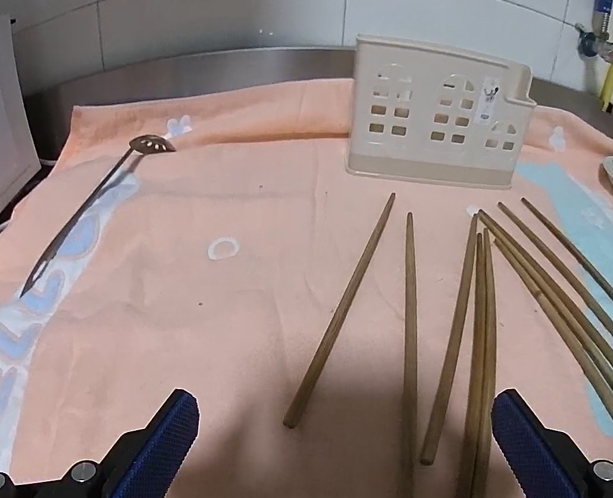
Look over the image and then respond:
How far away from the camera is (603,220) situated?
336 mm

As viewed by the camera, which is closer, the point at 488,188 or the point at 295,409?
the point at 295,409

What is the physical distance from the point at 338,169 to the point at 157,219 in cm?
19.0

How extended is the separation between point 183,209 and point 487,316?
0.258 m

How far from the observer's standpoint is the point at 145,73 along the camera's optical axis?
0.408 meters

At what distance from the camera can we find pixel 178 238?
11.23 inches

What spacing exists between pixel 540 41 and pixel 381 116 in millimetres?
334

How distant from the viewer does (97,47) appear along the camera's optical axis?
15.42 inches

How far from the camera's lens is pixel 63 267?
257 millimetres

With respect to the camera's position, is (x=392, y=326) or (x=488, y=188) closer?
(x=392, y=326)

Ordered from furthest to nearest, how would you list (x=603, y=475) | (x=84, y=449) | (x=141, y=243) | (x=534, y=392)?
(x=141, y=243) > (x=534, y=392) > (x=84, y=449) > (x=603, y=475)

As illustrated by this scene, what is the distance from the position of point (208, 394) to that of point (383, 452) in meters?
0.097

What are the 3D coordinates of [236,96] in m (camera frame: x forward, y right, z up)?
(0.432, -0.091, 0.193)

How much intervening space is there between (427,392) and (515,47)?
502 millimetres

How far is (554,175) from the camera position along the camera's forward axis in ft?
1.366

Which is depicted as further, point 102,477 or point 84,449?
point 84,449

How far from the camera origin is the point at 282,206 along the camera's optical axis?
1.049 ft

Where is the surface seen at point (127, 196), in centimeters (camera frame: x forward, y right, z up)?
(32.3, -17.3, 5.4)

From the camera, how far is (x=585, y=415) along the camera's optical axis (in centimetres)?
15.7

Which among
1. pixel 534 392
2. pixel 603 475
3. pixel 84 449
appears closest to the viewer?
pixel 603 475

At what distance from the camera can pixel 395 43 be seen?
28.4 centimetres

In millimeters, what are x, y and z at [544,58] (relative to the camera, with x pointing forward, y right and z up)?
(417, 348, 307)

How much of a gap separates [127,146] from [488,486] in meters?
0.511
